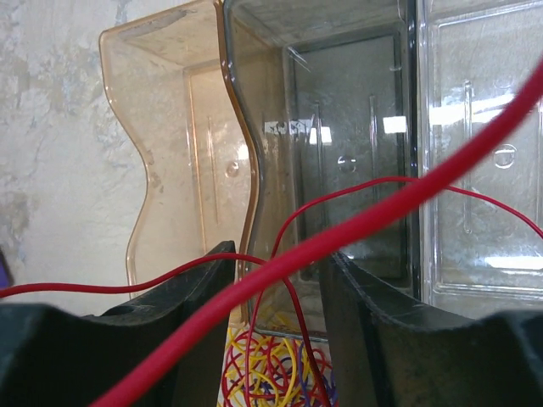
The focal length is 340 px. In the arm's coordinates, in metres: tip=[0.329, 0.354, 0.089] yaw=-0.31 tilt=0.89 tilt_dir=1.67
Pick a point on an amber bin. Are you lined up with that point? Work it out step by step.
Amber bin: at (181, 136)
Going straight down, the gripper lands at: (324, 229)
Offset right in the picture ≈ -0.106 m
Offset up in the picture ≈ 0.063 m
Picture right, in the arm's axes = (cos(yaw), sin(yaw)) = (cos(-0.31), sin(-0.31)) = (0.952, -0.305)
Picture up, in the arm's axes = (-sin(yaw), cos(yaw)) = (0.305, 0.952)
Move = offset right × picture right + offset up × picture up = -0.106 × (0.952, -0.305) + 0.063 × (0.305, 0.952) = (-0.082, 0.092) m
Goal = tip + move = (0.329, 0.354) + (-0.082, 0.092) = (0.247, 0.446) m
Length of the move = √((-0.082)² + 0.092²) = 0.123 m
Lined up (within 0.02 m)? 0.123 ≥ 0.02, so no
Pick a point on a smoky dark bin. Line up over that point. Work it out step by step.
Smoky dark bin: at (347, 153)
Going straight down, the gripper lands at: (324, 229)
Offset right in the picture ≈ 0.014 m
Offset up in the picture ≈ 0.047 m
Picture right, in the arm's axes = (cos(yaw), sin(yaw)) = (cos(-0.31), sin(-0.31)) = (0.952, -0.305)
Picture up, in the arm's axes = (-sin(yaw), cos(yaw)) = (0.305, 0.952)
Move = offset right × picture right + offset up × picture up = 0.014 × (0.952, -0.305) + 0.047 × (0.305, 0.952) = (0.028, 0.040) m
Goal = tip + move = (0.329, 0.354) + (0.028, 0.040) = (0.357, 0.394) m
Length of the move = √(0.028² + 0.040²) = 0.049 m
Lined up already (within 0.02 m)? 0.049 ≥ 0.02, so no
